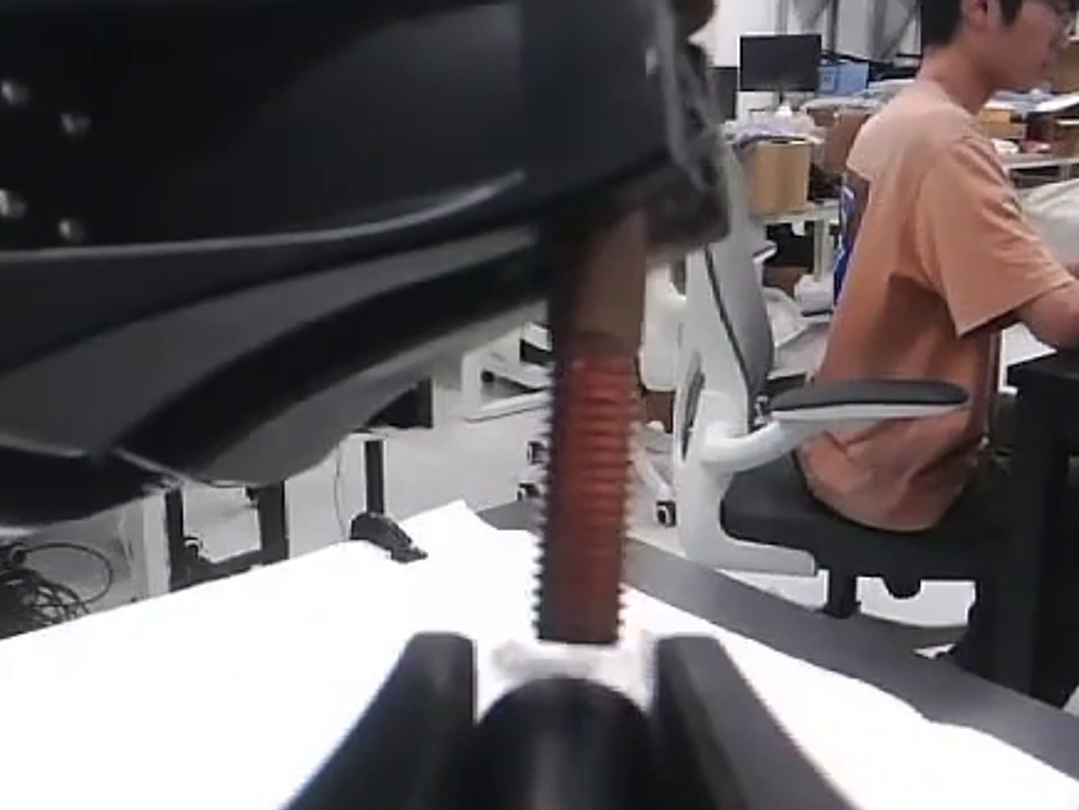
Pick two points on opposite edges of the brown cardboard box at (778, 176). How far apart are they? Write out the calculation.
True span: about 21.2 cm
Edges: (778, 142), (778, 214)
Apparent span = 214 - 142 = 72 px
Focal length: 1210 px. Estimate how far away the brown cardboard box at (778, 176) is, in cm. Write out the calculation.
Depth = focal length * true span / apparent span = 1210 * 21.2 / 72 = 356.3 cm
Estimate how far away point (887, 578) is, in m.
1.853
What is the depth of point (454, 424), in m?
3.845
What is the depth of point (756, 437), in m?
1.785
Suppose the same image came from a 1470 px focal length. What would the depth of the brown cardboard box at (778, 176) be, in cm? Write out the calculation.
Depth = focal length * true span / apparent span = 1470 * 21.2 / 72 = 432.8 cm
